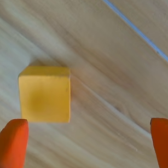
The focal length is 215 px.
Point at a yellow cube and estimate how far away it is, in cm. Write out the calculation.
Position in the image: (44, 93)
Opposite edges: (19, 93), (70, 93)
Span in pixels = 70 - 19 = 51 px
Physical span ≈ 3.9 cm
Depth = focal length × physical span / span in pixels = 215 × 3.9 / 51 = 16.4 cm
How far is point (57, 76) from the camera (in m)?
0.162
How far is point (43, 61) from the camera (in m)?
0.195
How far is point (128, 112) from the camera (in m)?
0.218
